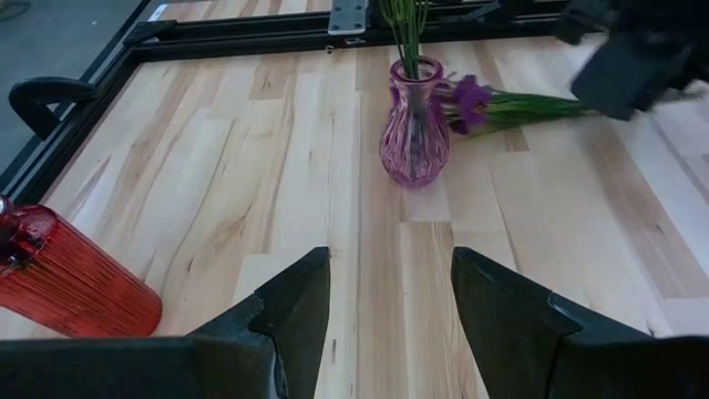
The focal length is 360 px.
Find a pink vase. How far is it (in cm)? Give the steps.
Pixel: (414, 145)
Edges: (389, 122), (444, 122)
Size in pixels = 444 − 389 = 55 px
Physical size ≈ 4.5 cm
Depth = focal length × physical size / size in pixels = 360 × 4.5 / 55 = 29.5 cm
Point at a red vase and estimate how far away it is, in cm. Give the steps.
Pixel: (68, 287)
Edges: (47, 327), (88, 239)
Size in pixels = √((88 − 47)² + (327 − 239)²) = 97 px
Physical size ≈ 5.6 cm
Depth = focal length × physical size / size in pixels = 360 × 5.6 / 97 = 20.8 cm
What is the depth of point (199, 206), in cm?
33.7
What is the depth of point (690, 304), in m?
0.247
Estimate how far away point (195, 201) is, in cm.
34.2
